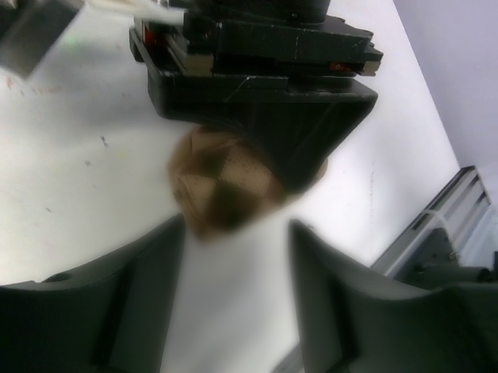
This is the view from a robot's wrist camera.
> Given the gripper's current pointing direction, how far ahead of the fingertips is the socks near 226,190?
Approx. 22 millimetres.
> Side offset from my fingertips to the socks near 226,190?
6 millimetres left.
